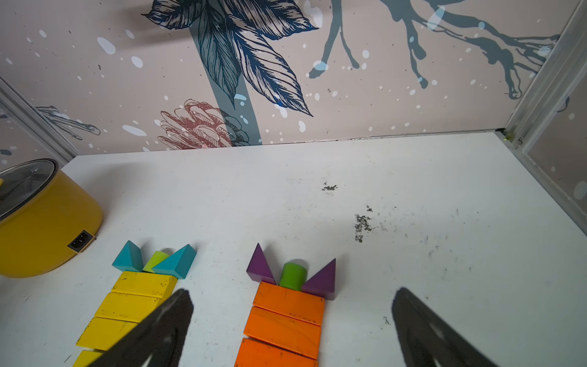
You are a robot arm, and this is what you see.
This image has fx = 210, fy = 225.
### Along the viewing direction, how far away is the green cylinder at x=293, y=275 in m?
The camera is 0.279 meters from the green cylinder at x=293, y=275.

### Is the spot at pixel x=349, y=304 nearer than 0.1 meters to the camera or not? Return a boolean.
False

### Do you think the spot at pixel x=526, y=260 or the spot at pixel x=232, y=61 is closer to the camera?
The spot at pixel x=526, y=260, by the look of it.

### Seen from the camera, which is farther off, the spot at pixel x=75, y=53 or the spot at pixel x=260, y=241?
Farther: the spot at pixel x=75, y=53

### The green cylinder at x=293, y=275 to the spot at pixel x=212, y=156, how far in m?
Somewhere around 0.367 meters.

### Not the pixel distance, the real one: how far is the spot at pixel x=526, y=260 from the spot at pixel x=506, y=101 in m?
Around 0.319 meters, point to point.

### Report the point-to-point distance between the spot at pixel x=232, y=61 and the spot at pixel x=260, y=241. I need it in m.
It comes to 0.353 meters.

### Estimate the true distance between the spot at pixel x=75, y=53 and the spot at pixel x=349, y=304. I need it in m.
It comes to 0.729 meters.

